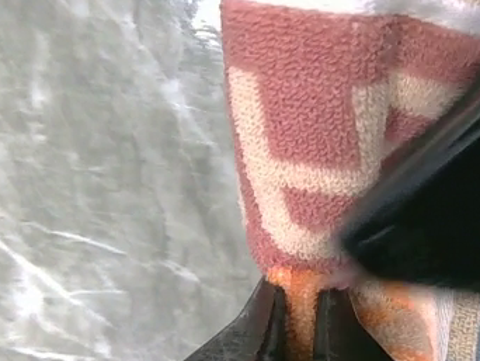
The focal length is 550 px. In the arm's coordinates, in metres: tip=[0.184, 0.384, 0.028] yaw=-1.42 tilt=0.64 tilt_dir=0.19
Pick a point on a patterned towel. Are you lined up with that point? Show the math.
Patterned towel: pixel (313, 135)
Where the gripper would land, going straight down: (308, 265)
Gap right in the picture ≈ 0.004 m
Gap up in the picture ≈ 0.042 m
Picture right, in the arm's axes = (cos(yaw), sin(yaw)) = (cos(-1.42), sin(-1.42)) = (0.150, -0.989)
Picture up, in the arm's axes = (-sin(yaw), cos(yaw)) = (0.989, 0.150)
Move = gap right × picture right + gap up × picture up = 0.004 × (0.150, -0.989) + 0.042 × (0.989, 0.150) = (0.042, 0.002) m
Goal = tip + move = (0.184, 0.384) + (0.042, 0.002) = (0.226, 0.386) m
Length of the move = √(0.042² + 0.002²) = 0.042 m
Lined up (within 0.02 m)? 0.042 ≥ 0.02, so no
